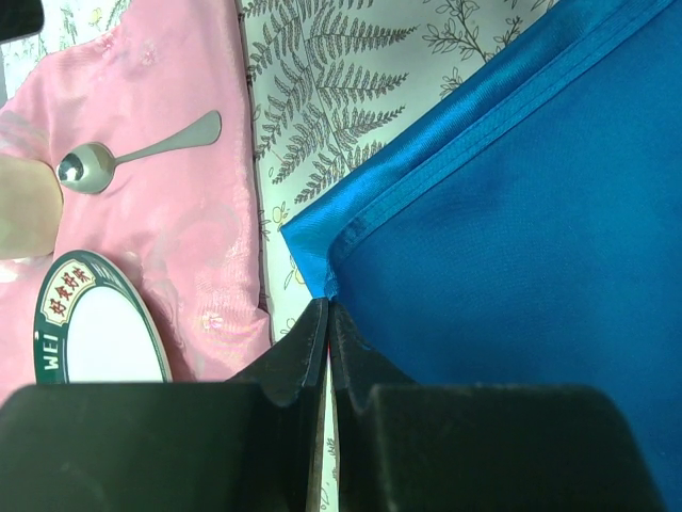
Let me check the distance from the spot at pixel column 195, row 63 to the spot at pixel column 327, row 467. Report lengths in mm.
225 millimeters

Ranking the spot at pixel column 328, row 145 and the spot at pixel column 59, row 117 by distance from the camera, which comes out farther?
The spot at pixel column 59, row 117

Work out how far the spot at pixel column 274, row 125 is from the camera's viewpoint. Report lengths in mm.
211 millimeters

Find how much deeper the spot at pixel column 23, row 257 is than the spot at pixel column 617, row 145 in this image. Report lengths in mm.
220 millimeters

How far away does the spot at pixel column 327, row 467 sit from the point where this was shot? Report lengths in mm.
88 millimeters

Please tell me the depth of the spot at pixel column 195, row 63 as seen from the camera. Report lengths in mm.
233 millimeters

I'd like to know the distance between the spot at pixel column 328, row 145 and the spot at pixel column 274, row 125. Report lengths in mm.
37 millimeters

